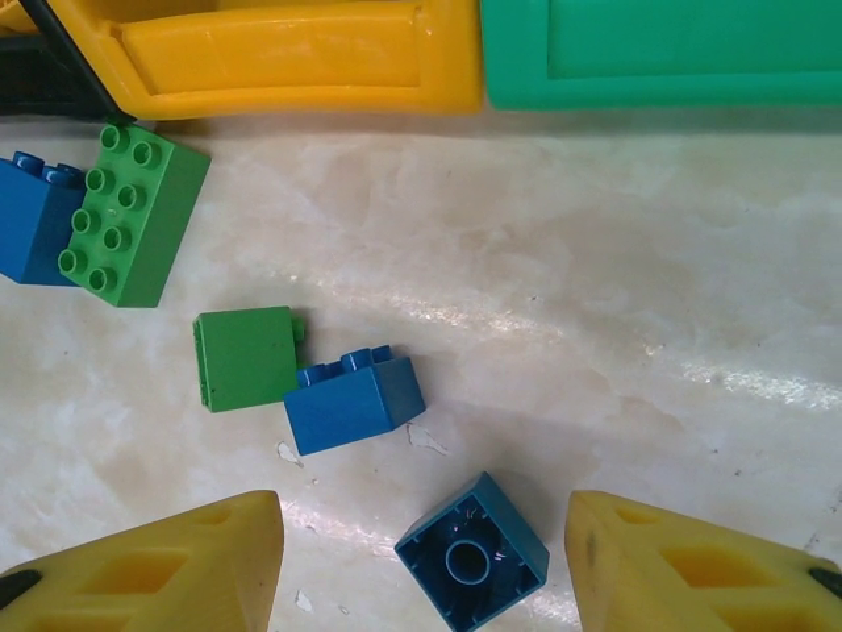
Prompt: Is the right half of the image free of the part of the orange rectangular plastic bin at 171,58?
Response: yes

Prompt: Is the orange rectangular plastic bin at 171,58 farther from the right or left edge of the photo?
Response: right

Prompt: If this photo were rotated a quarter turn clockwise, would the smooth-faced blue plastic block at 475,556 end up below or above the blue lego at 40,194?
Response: below

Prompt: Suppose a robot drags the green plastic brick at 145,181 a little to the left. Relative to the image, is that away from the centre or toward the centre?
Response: away from the centre

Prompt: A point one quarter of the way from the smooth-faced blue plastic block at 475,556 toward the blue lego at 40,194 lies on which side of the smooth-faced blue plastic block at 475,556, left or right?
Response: left

